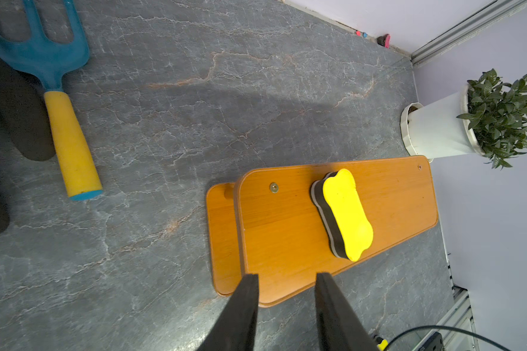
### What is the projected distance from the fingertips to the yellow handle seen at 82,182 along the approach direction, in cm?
Close to 10.3 cm.

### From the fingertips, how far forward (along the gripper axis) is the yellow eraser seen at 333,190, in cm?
7.8 cm in the pointing direction.

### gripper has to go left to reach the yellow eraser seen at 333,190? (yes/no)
No

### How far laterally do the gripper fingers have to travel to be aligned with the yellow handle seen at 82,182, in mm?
Roughly 191 mm to the left for the yellow handle seen at 82,182.

